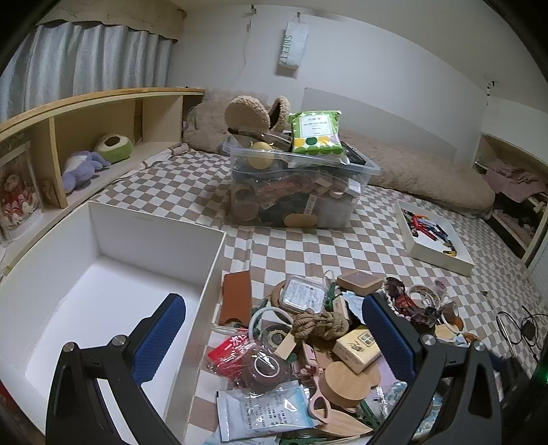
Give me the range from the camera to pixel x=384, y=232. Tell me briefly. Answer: 0.587 m, roughly.
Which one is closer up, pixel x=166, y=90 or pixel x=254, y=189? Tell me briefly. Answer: It's pixel x=254, y=189.
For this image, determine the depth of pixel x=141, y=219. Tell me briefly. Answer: The camera is 0.268 m from pixel x=141, y=219.
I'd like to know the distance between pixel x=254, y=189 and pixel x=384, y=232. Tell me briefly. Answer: It comes to 0.414 m.
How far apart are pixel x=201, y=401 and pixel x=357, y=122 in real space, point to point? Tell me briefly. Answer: Just about 1.368 m.
